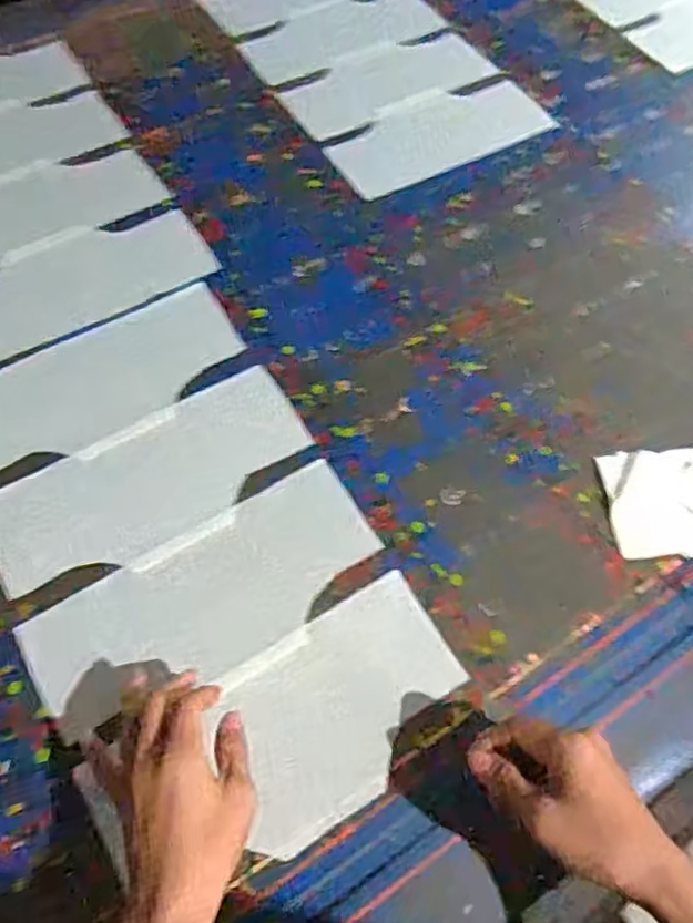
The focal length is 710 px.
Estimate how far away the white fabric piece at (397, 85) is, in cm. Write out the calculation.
Edges: (296, 120), (473, 48)
Physical span ≈ 25.5 cm
Span in pixels = sqrt((473 - 296)^2 + (120 - 48)^2) = 191 px
Distance from the camera = focal length * physical span / span in pixels = 710 * 25.5 / 191 = 94.8 cm
